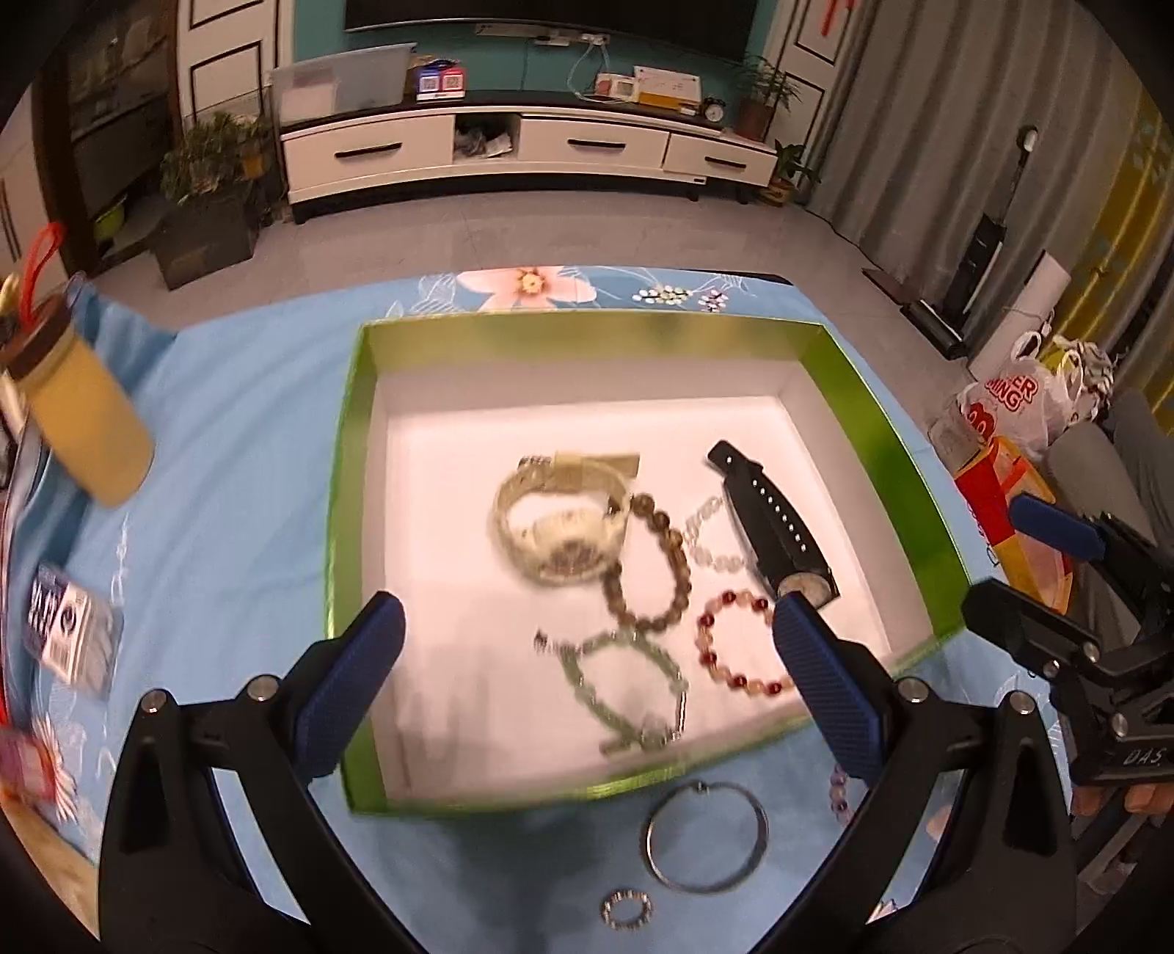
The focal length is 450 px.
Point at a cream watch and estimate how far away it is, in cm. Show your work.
Location: (564, 548)
Edge pixels: (492, 517), (627, 521)
Size in the image = √((627 - 492)² + (521 - 517)²) = 135 px
Physical size ≈ 6.0 cm
Depth = focal length × physical size / size in the image = 450 × 6.0 / 135 = 20.0 cm
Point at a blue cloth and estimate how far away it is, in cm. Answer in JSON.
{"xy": [221, 538], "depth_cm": 18.6}
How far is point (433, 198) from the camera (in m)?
1.405
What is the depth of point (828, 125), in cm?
167.8
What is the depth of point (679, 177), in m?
1.613
